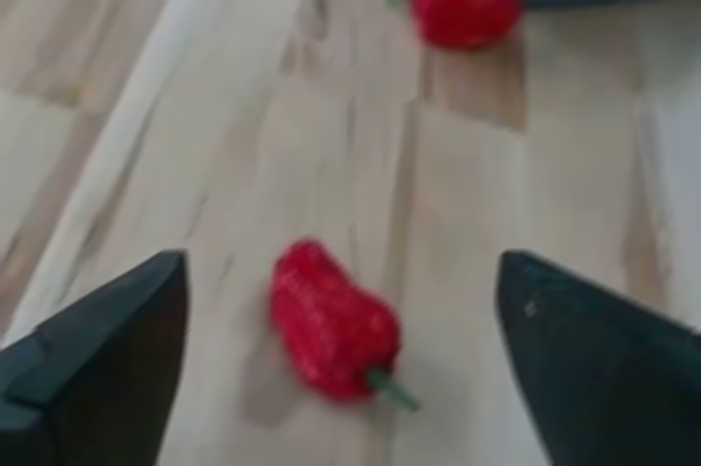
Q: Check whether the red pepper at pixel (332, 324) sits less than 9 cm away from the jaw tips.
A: yes
